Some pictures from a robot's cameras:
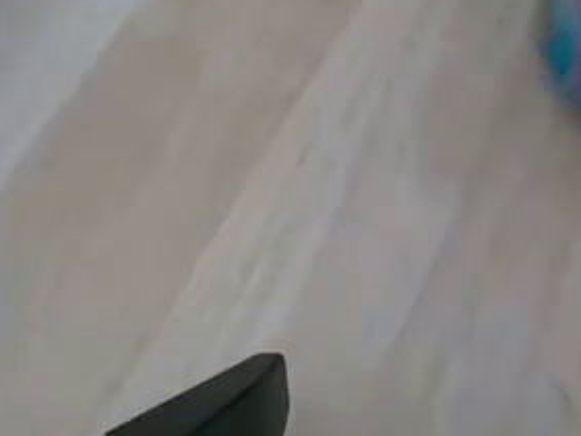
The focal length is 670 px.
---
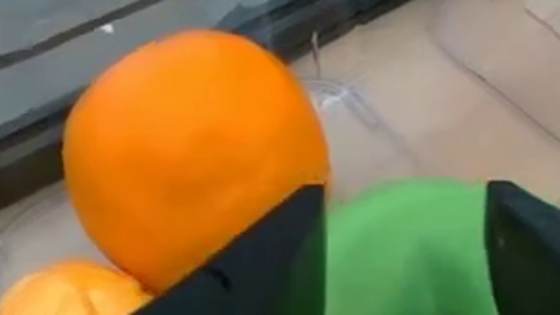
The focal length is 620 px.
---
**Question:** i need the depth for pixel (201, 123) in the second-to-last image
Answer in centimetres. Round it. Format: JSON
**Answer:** {"value_cm": 16}

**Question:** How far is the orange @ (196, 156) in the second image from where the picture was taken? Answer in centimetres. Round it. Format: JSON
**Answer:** {"value_cm": 16}

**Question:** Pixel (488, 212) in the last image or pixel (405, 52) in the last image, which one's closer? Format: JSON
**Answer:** {"value": "pixel (488, 212) in the last image"}

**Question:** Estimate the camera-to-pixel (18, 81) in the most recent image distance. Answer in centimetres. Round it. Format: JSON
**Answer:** {"value_cm": 23}

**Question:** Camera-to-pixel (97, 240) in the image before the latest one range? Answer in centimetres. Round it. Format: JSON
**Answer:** {"value_cm": 15}

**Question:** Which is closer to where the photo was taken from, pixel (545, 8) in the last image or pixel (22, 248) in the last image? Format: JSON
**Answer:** {"value": "pixel (22, 248) in the last image"}

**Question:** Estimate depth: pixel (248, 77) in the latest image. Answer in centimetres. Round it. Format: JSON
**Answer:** {"value_cm": 17}

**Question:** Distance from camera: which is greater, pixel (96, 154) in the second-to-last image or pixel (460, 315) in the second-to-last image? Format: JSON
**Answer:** {"value": "pixel (96, 154) in the second-to-last image"}

